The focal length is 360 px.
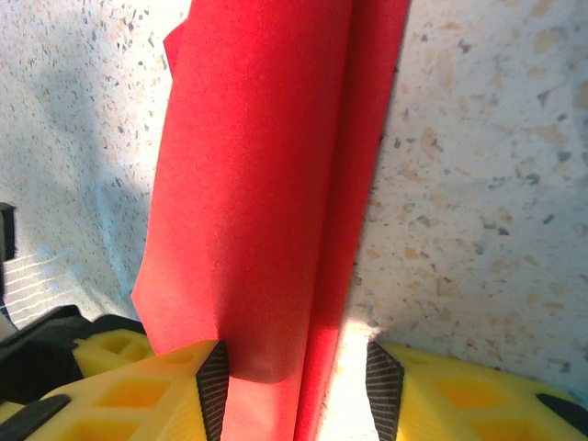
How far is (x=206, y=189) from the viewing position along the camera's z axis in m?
0.096

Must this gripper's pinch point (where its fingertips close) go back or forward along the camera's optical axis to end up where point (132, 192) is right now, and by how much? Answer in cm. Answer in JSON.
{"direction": "forward", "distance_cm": 6.1}

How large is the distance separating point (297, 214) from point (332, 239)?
0.010m

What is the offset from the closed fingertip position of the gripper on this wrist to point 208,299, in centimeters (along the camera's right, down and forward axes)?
(-2.7, -1.2, 1.4)

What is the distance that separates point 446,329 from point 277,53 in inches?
2.66

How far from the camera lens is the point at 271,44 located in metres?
0.072

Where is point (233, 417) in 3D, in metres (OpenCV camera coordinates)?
(-0.021, 0.066, 0.122)

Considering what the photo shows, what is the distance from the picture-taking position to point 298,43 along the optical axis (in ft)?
0.229

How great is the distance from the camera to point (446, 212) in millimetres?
69

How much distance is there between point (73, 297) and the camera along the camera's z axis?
27.4 centimetres

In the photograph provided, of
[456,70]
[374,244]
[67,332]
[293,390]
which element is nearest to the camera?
[456,70]

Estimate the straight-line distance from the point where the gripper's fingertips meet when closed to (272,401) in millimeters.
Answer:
26

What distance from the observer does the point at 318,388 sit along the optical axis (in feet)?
0.342

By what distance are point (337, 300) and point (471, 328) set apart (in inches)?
1.22

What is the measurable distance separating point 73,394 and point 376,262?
0.215 ft

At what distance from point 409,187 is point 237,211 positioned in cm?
4.3

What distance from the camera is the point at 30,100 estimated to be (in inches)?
8.04

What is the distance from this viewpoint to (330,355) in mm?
99

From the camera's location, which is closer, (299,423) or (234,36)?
(234,36)

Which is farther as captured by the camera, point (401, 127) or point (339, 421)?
point (339, 421)

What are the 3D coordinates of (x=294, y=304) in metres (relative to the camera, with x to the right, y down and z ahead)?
(0.000, 0.021, 0.094)

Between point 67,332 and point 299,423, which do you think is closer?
point 299,423

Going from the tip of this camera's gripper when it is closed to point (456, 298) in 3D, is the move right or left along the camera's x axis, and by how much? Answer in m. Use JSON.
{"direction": "right", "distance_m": 0.031}

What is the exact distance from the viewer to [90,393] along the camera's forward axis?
65 mm

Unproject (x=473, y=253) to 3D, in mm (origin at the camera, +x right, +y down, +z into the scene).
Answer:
(34, 5, 68)

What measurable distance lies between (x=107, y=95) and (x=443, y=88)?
0.132 meters

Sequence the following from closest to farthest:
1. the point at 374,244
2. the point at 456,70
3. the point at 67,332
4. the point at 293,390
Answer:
1. the point at 456,70
2. the point at 374,244
3. the point at 293,390
4. the point at 67,332
